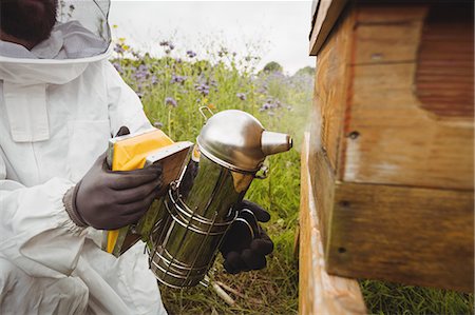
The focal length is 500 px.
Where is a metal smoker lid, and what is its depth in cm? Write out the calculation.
Location: (239, 141)
Edge pixels: (198, 135), (289, 148)
Apparent size = sqrt((289 - 198)^2 + (148 - 135)^2) = 92 px
Real size: about 12.7 cm
Depth = focal length * real size / apparent size = 500 * 12.7 / 92 = 69.0 cm
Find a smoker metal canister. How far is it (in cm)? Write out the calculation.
Location: (209, 195)
Edge pixels: (165, 283), (253, 117)
Apparent size = sqrt((253 - 165)^2 + (283 - 117)^2) = 188 px
Real size: about 27.4 cm
Depth = focal length * real size / apparent size = 500 * 27.4 / 188 = 72.9 cm
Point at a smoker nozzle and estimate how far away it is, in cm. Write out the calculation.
Location: (274, 142)
Edge pixels: (261, 142), (291, 142)
Apparent size = 291 - 261 = 30 px
Real size: about 4.3 cm
Depth = focal length * real size / apparent size = 500 * 4.3 / 30 = 71.7 cm
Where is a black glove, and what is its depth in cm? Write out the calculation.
Location: (112, 195)
Edge pixels: (67, 210), (160, 178)
Apparent size = sqrt((160 - 67)^2 + (210 - 178)^2) = 98 px
Real size: about 14.0 cm
Depth = focal length * real size / apparent size = 500 * 14.0 / 98 = 71.4 cm
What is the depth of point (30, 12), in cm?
84.0
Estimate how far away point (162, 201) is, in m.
0.79
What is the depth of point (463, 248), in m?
0.50
